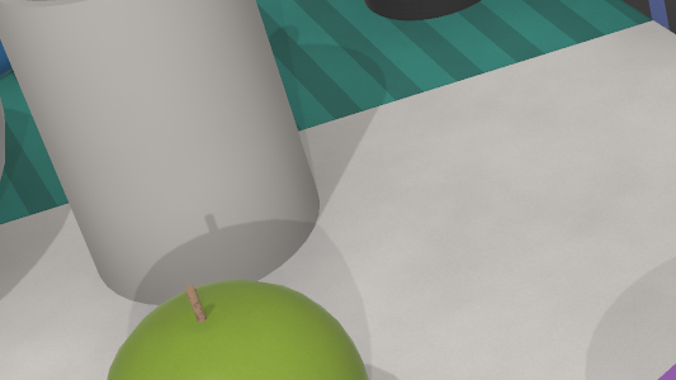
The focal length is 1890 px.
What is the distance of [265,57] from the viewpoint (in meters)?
0.575

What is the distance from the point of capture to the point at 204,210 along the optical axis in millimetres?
571

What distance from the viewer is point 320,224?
23.88 inches

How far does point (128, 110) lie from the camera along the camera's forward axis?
54.8cm

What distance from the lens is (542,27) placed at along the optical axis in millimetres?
671

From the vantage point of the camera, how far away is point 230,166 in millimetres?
568

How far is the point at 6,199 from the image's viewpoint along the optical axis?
669 mm

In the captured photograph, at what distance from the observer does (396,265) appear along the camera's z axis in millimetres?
579
